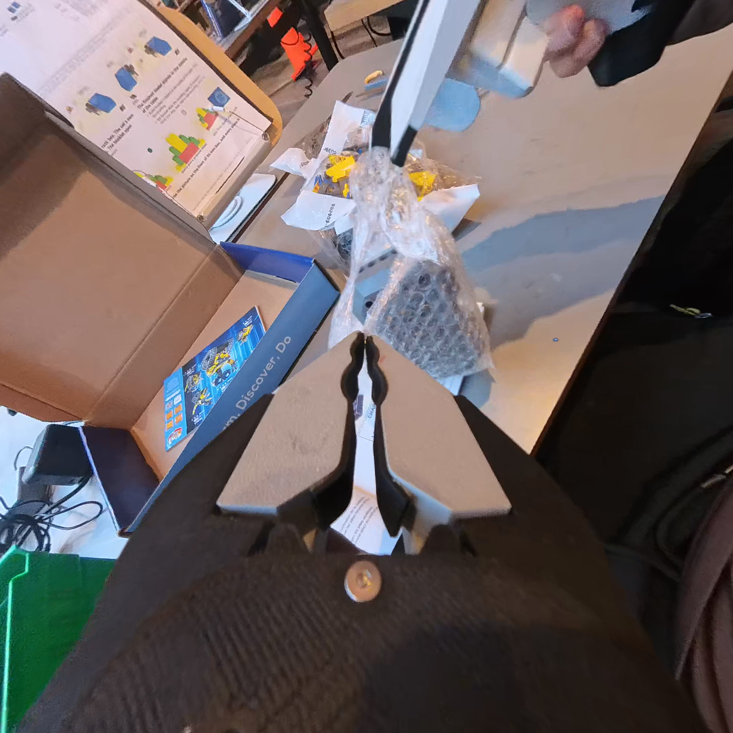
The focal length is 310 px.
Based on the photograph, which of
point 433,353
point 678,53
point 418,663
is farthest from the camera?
point 678,53

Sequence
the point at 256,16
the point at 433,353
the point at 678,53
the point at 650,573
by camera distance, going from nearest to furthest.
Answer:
the point at 433,353
the point at 650,573
the point at 678,53
the point at 256,16

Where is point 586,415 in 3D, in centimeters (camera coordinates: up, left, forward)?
(-4.5, -20.0, 28.0)

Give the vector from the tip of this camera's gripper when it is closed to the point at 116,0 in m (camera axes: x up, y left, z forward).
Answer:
(0.529, 0.372, 0.305)

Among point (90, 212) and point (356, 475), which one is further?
point (90, 212)

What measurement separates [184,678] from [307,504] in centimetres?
3.1

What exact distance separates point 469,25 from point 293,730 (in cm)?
20.9

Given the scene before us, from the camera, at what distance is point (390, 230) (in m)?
0.15

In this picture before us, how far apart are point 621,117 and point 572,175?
0.08 m

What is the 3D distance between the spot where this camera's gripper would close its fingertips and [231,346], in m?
0.33

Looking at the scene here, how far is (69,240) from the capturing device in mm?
397

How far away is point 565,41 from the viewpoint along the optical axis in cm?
15.7

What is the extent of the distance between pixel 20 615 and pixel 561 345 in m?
0.46

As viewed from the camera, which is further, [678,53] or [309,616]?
[678,53]

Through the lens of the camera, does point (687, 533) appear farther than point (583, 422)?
No

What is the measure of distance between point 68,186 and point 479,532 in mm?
581

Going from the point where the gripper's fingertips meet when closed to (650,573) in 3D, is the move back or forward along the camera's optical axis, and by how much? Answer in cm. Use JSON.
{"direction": "forward", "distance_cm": 6.4}

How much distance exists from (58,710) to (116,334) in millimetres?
504

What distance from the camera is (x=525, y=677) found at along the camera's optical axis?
1.60 inches

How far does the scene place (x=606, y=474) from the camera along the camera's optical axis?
0.25 m

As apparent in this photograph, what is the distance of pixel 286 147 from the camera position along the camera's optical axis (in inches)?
26.44

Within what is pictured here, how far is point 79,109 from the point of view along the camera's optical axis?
0.44m

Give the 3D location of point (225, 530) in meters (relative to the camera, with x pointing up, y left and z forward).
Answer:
(-0.032, 0.028, 0.061)

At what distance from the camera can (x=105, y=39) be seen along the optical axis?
45.1 centimetres

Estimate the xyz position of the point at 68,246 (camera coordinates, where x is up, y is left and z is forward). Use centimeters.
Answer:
(15.5, 38.5, 39.8)

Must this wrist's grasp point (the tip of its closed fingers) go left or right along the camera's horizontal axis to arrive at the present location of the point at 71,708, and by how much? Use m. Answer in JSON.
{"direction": "left", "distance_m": 0.038}

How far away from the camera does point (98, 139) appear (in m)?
0.45
